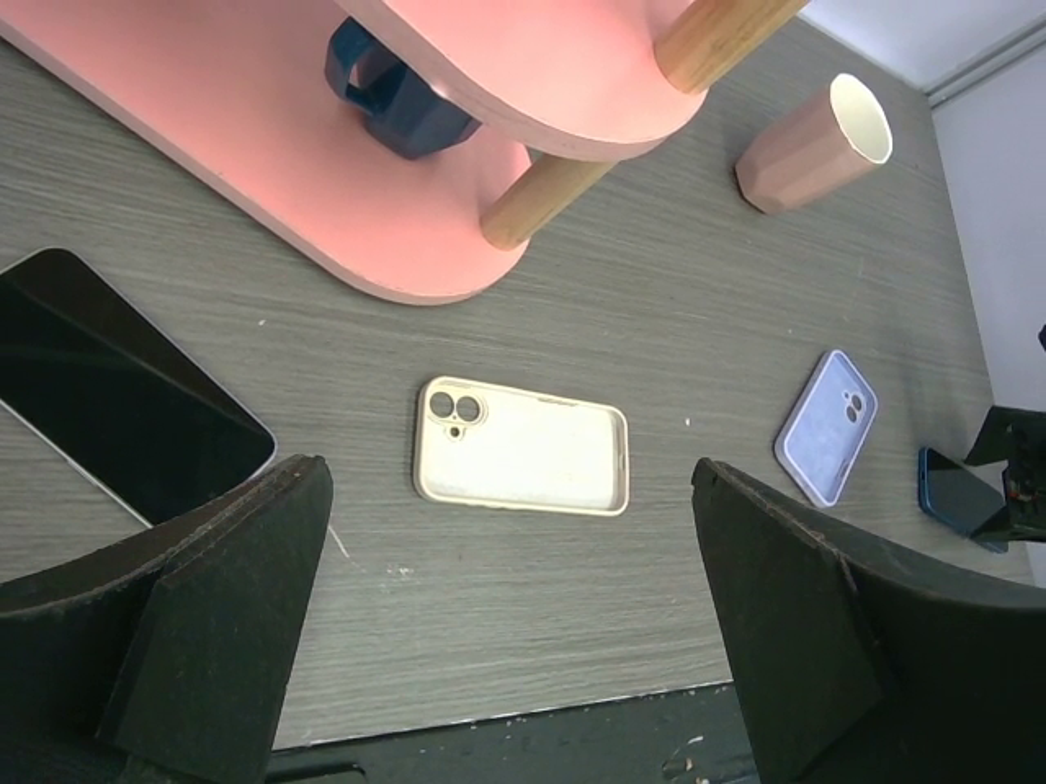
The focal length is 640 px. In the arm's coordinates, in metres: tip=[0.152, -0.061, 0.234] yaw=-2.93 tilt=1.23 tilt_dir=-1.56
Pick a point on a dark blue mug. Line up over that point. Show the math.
Dark blue mug: at (393, 90)
Spot straight below the gripper: (303, 541)
Gap right in the image ≈ 0.006 m
Gap up in the image ≈ 0.223 m
Image right, in the arm's axes = (cos(yaw), sin(yaw)) = (cos(-2.93), sin(-2.93)) = (-0.978, -0.210)
Image up, in the arm's axes = (-sin(yaw), cos(yaw)) = (0.210, -0.978)
Move = gap right × image right + gap up × image up = 0.006 × (-0.978, -0.210) + 0.223 × (0.210, -0.978) = (0.041, -0.219) m
Goal = tip + move = (0.152, -0.061) + (0.041, -0.219) = (0.193, -0.280) m
Length of the move = √(0.041² + (-0.219)²) = 0.223 m
Lined up before moving (within 0.02 m)? 0.223 ≥ 0.02, so no
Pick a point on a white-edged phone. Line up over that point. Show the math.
White-edged phone: at (115, 392)
Spot straight below the gripper: (303, 541)
Gap right in the image ≈ -0.094 m
Gap up in the image ≈ 0.065 m
Image right, in the arm's axes = (cos(yaw), sin(yaw)) = (cos(-2.93), sin(-2.93)) = (-0.978, -0.210)
Image up, in the arm's axes = (-sin(yaw), cos(yaw)) = (0.210, -0.978)
Move = gap right × image right + gap up × image up = -0.094 × (-0.978, -0.210) + 0.065 × (0.210, -0.978) = (0.106, -0.044) m
Goal = tip + move = (0.152, -0.061) + (0.106, -0.044) = (0.258, -0.105) m
Length of the move = √(0.106² + (-0.044)²) = 0.115 m
Lined up before moving (within 0.02 m)? 0.115 ≥ 0.02, so no
